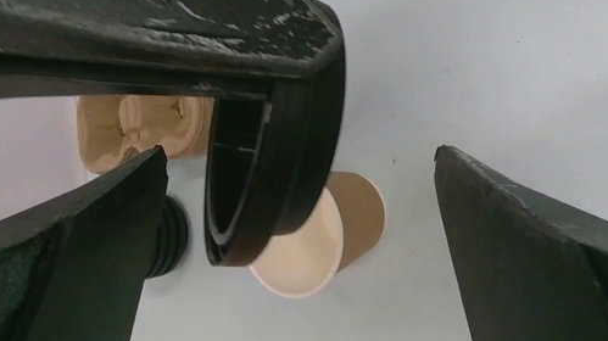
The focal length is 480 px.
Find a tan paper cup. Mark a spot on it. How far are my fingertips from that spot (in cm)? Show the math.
Where the fingertips would meet: at (299, 161), depth ≈ 14.9 cm
Tan paper cup: at (299, 262), depth ≈ 34.9 cm
Forward = object depth - fingertip depth = 34.9 - 14.9 = 20.0 cm
Right of the fingertips ≈ -0.3 cm
Down from the fingertips ≈ 9.8 cm
Distance = √(forward² + right² + down²) = √(20.0² + (-0.3)² + 9.8²) = 22.3 cm
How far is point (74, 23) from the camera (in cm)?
8.1
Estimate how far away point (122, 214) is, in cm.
11.3
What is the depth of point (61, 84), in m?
0.095
